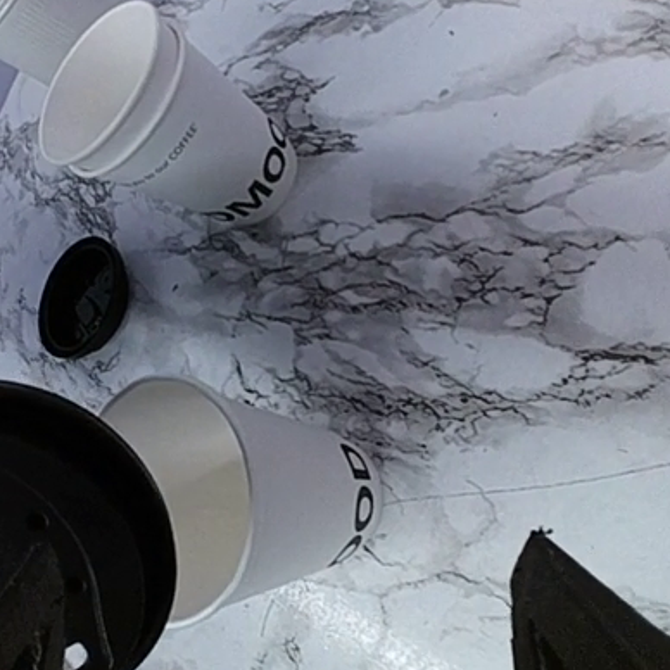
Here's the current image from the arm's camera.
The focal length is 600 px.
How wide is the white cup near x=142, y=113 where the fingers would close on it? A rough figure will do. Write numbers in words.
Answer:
seven centimetres
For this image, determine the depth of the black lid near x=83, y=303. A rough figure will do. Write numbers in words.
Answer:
forty-two centimetres
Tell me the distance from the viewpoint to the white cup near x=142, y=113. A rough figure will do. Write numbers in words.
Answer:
twenty-four centimetres
